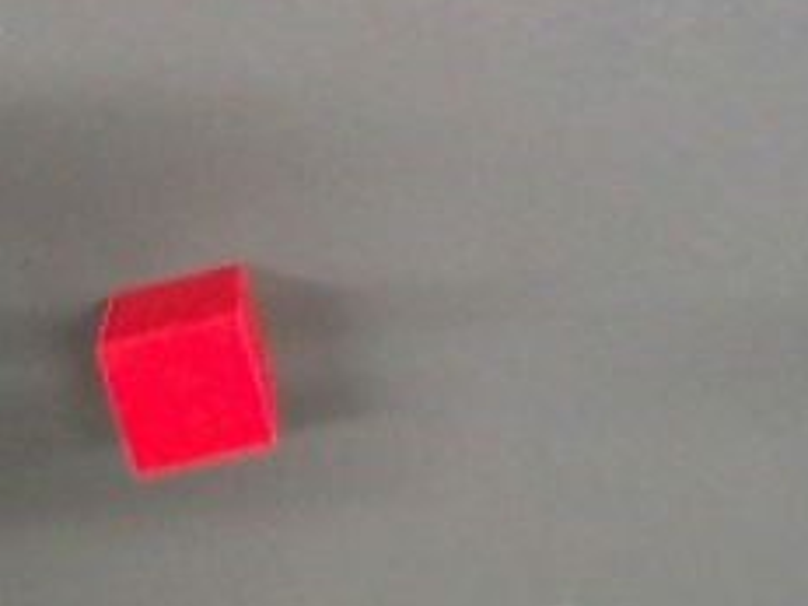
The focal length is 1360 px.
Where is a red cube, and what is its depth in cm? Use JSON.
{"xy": [180, 369], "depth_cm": 30.2}
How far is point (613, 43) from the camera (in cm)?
32.8
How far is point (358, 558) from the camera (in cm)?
36.5
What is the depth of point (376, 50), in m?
0.328
